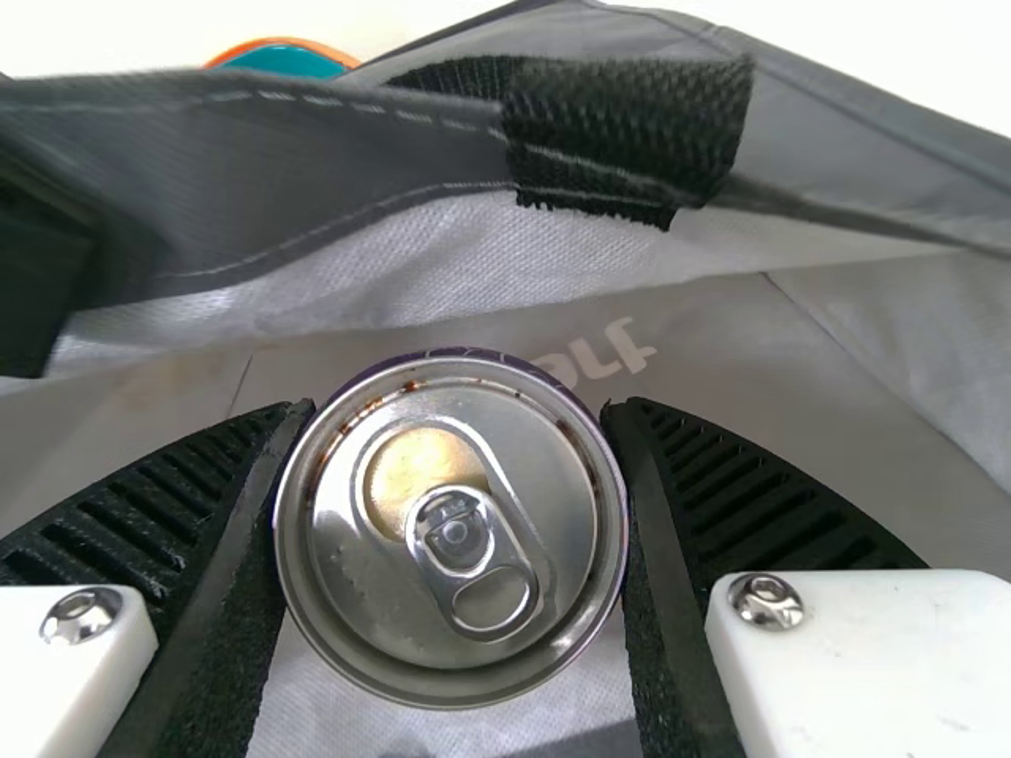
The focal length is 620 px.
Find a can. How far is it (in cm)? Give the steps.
Position in the image: (451, 509)
Edge pixels: (431, 351), (471, 706)
Span in pixels = sqrt((471 - 431)^2 + (706 - 351)^2) = 357 px
Actual span ≈ 5.5 cm
Depth = focal length * actual span / span in pixels = 620 * 5.5 / 357 = 9.6 cm
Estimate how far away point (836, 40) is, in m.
0.34
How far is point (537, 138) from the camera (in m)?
0.08
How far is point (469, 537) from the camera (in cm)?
9.6
